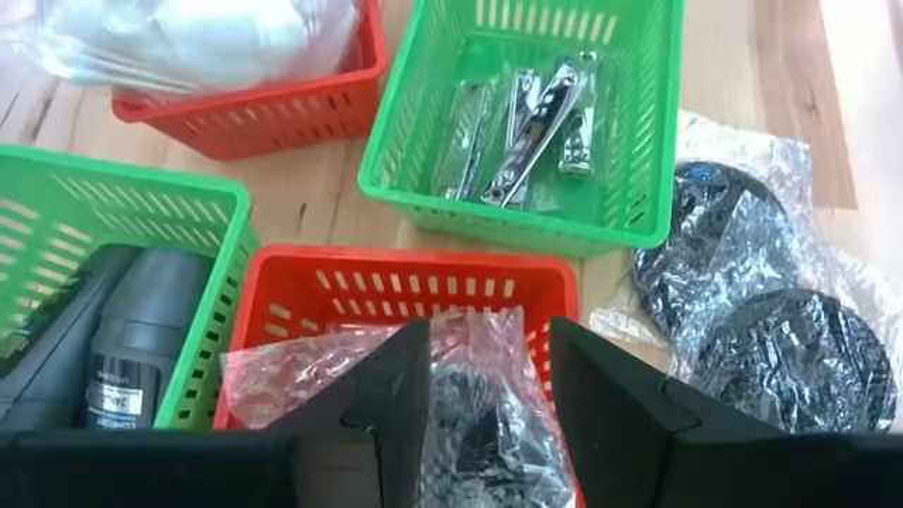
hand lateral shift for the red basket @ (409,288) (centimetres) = left 3
